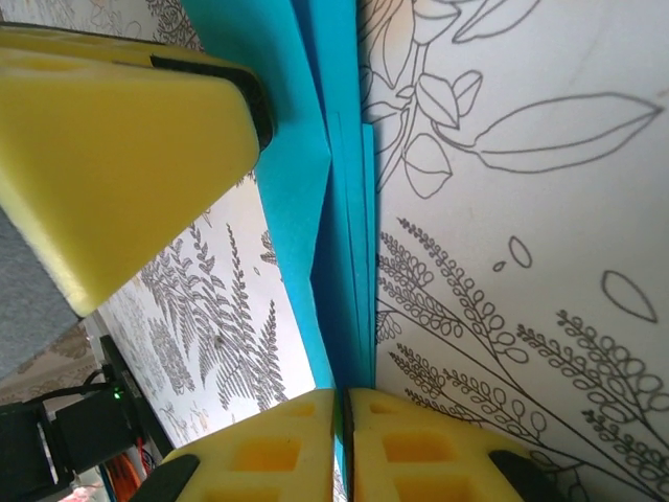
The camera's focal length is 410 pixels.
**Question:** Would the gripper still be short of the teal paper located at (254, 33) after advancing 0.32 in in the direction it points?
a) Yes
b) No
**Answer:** a

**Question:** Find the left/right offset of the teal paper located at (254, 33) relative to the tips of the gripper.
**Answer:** 1.7 cm to the left

